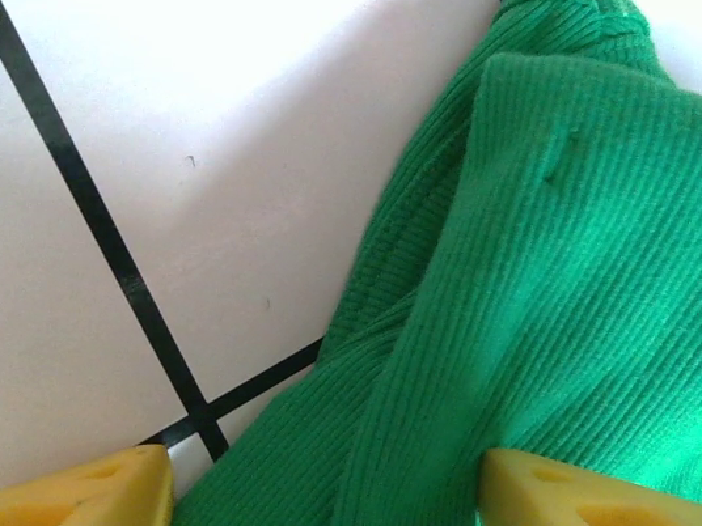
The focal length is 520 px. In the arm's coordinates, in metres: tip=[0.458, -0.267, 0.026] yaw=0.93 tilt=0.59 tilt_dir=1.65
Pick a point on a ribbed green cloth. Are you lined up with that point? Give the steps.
Ribbed green cloth: pixel (538, 304)
Spot straight below the gripper: (324, 472)
Offset right in the picture: about 0.030 m
Offset up in the picture: about 0.031 m
Picture right, in the arm's axes = (cos(yaw), sin(yaw)) = (cos(0.93), sin(0.93)) = (0.598, 0.802)
Picture up, in the arm's axes = (-sin(yaw), cos(yaw)) = (-0.802, 0.598)
Move = offset right * picture right + offset up * picture up = 0.030 * (0.598, 0.802) + 0.031 * (-0.802, 0.598) = (-0.007, 0.043) m
New position = tip + move = (0.458, -0.267) + (-0.007, 0.043) = (0.451, -0.224) m
Distance to move = sqrt((-0.007)^2 + 0.043^2) = 0.044 m
Lined up (within 0.02 m)? 0.044 >= 0.02, so no
